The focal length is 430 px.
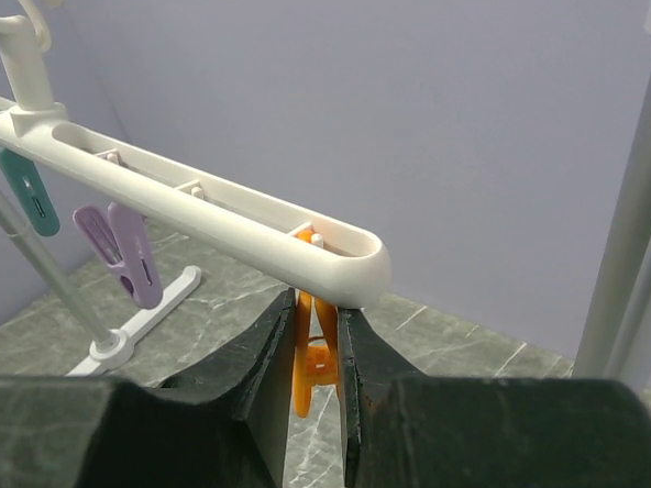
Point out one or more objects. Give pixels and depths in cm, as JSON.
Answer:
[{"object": "orange peg", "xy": [315, 356], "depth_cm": 14.5}, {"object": "purple peg", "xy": [127, 246], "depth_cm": 20.1}]

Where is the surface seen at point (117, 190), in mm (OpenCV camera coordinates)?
(-77, -20, 161)

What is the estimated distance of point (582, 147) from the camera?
1.356ft

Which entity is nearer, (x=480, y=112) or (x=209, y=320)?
(x=480, y=112)

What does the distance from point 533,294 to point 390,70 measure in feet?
1.09

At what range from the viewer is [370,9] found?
448 mm

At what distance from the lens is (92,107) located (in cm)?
80.7

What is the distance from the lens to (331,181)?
63.5 centimetres

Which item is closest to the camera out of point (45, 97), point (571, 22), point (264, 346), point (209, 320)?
point (264, 346)

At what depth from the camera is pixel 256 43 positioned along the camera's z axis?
1.825 ft

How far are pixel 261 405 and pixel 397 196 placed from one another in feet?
1.73

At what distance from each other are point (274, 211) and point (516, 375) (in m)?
0.54

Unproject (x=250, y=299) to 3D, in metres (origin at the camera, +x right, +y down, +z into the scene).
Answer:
(-0.127, 0.094, 0.728)

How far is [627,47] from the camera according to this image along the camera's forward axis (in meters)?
0.35

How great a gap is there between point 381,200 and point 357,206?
0.04 meters

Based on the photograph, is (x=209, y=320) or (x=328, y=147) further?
(x=209, y=320)

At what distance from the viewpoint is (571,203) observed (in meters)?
0.45

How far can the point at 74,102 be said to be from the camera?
77.7 centimetres
